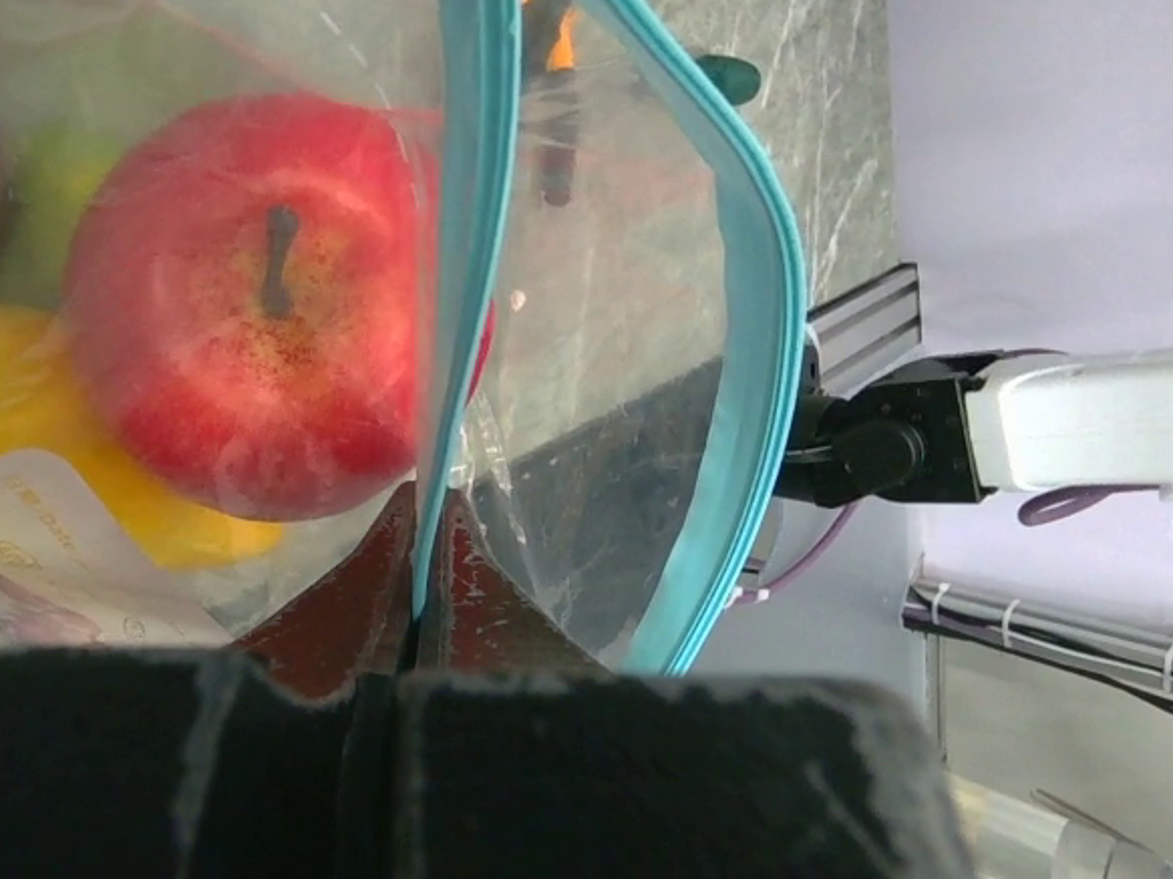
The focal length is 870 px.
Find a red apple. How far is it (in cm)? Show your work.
Position in the image: (240, 294)
Edges: (232, 514), (258, 94)
Size in the image = √((258 − 232)² + (514 − 94)²) = 421 px
True size ≈ 7.6 cm
Depth = focal length × true size ÷ size in the image = 870 × 7.6 ÷ 421 = 15.7 cm
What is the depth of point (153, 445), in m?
0.154
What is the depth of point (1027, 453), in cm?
39.6
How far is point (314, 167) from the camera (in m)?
0.149
